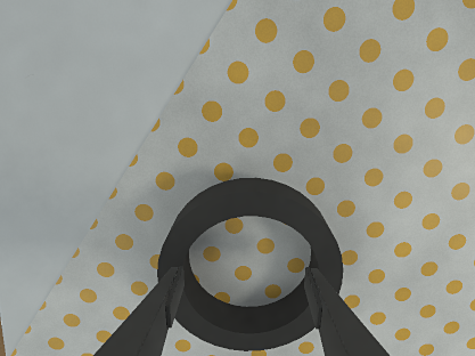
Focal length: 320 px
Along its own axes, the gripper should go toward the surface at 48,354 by 5 inches left and 3 inches down.
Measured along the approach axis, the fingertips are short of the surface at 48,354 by 1 inch.
